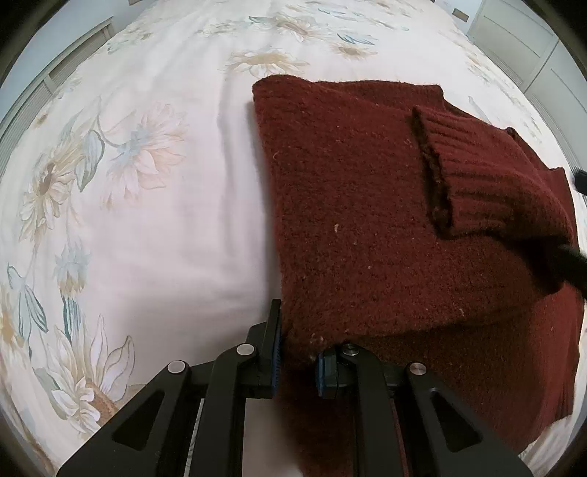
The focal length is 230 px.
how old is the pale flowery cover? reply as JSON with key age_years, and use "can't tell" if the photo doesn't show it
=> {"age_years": "can't tell"}
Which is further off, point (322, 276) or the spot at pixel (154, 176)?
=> spot at pixel (154, 176)
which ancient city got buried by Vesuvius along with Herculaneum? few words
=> Pompeii, in 79 AD
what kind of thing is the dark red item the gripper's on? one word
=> Garment
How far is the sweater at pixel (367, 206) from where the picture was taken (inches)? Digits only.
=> 4.2
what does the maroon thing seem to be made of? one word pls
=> Fabric
